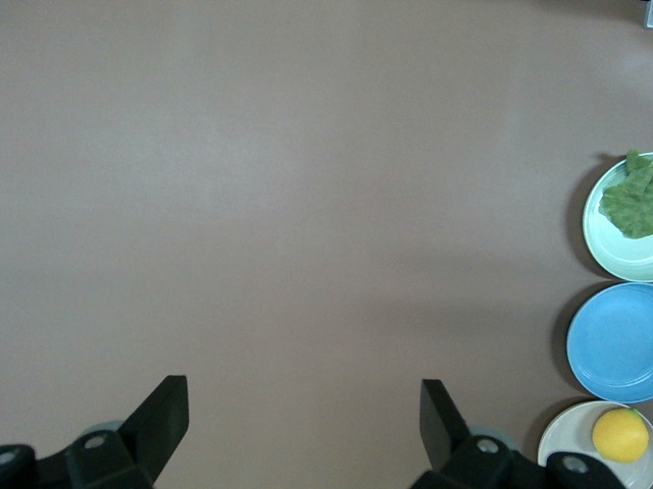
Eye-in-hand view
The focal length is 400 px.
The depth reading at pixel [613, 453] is 62.5 cm.
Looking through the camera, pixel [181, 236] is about 63.3 cm away.
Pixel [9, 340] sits 65.6 cm from the camera.
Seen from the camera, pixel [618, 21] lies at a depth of 59.1 cm.
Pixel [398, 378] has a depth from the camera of 65.5 cm.
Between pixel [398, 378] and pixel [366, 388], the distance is 5.5 cm.
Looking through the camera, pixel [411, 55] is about 59.9 cm away.
